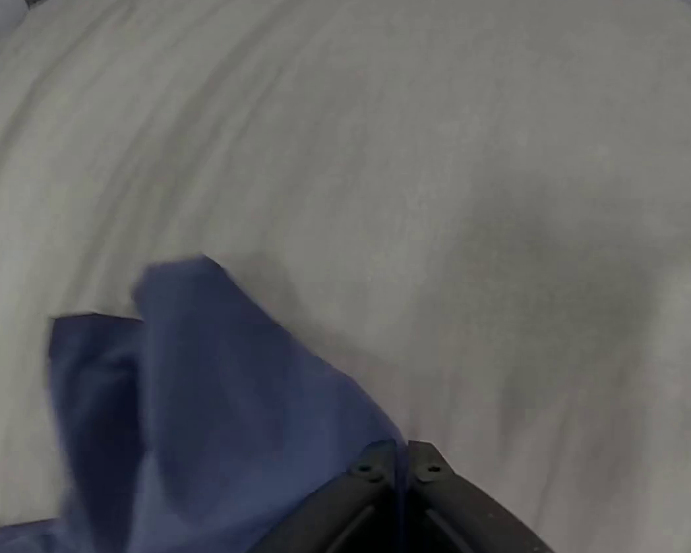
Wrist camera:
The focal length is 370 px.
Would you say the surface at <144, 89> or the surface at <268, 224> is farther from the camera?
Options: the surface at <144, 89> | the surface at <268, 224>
the surface at <144, 89>
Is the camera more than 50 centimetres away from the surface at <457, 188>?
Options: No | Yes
No
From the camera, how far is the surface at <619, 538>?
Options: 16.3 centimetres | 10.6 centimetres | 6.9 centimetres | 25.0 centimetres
10.6 centimetres
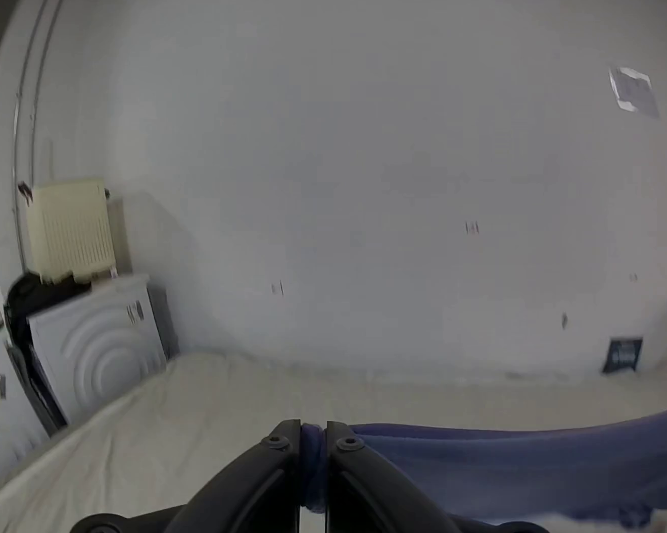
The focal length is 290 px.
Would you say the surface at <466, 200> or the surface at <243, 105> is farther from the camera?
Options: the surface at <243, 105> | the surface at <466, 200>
the surface at <243, 105>
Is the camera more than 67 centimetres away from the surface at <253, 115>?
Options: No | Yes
Yes
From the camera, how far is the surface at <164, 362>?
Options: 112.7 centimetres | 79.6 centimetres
112.7 centimetres
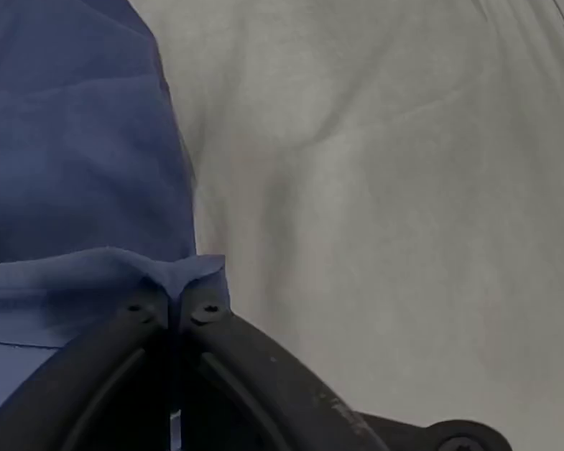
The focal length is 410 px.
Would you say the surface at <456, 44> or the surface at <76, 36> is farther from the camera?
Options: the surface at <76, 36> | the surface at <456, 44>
the surface at <456, 44>
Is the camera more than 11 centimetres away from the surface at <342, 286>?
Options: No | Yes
Yes
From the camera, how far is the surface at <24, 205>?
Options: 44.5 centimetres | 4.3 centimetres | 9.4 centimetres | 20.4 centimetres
20.4 centimetres
